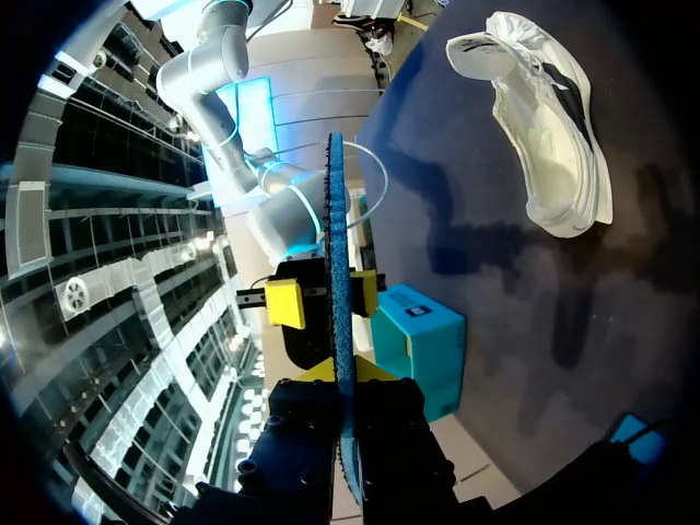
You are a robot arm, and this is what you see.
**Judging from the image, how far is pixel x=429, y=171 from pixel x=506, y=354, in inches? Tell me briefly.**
Pixel x=506, y=354 lies at a distance from pixel x=429, y=171 of about 16.7 inches.

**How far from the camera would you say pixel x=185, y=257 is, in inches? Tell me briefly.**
The distance between the lens and pixel x=185, y=257 is 205.3 inches.

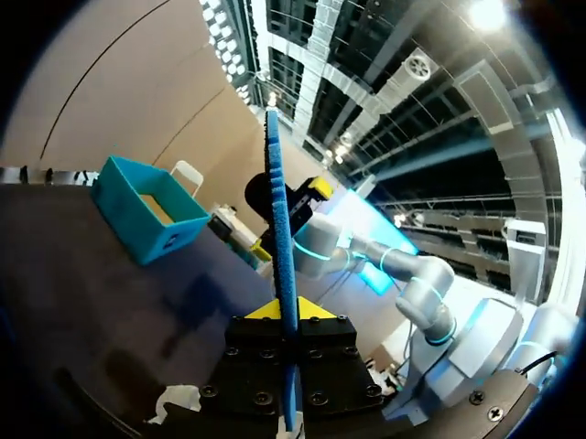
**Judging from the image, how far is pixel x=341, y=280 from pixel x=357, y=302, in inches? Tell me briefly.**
Pixel x=357, y=302 lies at a distance from pixel x=341, y=280 of about 16.3 inches.

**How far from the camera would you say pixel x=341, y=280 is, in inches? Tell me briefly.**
The distance between the lens and pixel x=341, y=280 is 88.9 inches.

